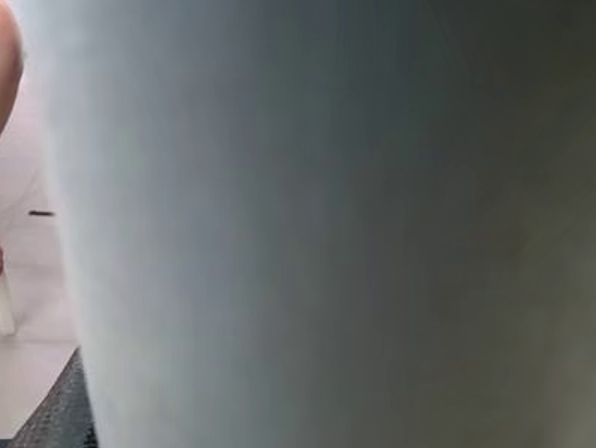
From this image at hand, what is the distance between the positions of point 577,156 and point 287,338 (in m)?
0.027

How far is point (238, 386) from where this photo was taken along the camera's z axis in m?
0.056

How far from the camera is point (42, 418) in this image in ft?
0.216

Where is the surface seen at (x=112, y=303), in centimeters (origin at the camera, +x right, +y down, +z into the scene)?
(-1.8, 0.8, 5.8)

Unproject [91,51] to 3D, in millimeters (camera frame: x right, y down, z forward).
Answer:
(-17, -14, 49)

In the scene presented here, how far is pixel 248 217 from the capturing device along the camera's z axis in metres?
0.051

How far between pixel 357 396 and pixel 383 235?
0.016 m

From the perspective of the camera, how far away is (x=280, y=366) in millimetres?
55

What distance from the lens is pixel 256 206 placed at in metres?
0.050

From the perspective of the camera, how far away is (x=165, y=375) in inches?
2.27

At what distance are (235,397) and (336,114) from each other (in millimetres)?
28

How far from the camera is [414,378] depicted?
0.055m

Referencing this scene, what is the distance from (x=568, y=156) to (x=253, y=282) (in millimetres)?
27

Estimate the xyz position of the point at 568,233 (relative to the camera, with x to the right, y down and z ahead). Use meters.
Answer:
(0.022, 0.001, 0.052)

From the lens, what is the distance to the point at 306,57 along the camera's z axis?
46 mm

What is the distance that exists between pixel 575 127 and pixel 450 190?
0.010m

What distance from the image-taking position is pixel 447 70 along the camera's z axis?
4.6cm
